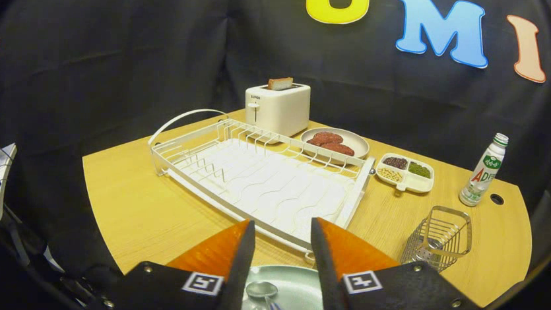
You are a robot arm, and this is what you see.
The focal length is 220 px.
Input: Need depth of point (399,174) from the camera. (Unit: cm) Return JSON.
Output: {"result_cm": 45.3}
Input: Distance of point (303,18) from the lens? (Unit: cm) Return JSON.
Output: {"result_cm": 67.0}
Input: At what distance from the camera does point (445,179) appear? (Unit: cm) Return JSON.
Output: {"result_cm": 43.2}
Input: How much distance lies between point (303,18) and point (150,170), point to point? (Unit: cm) Return JSON.
Output: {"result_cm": 78.9}
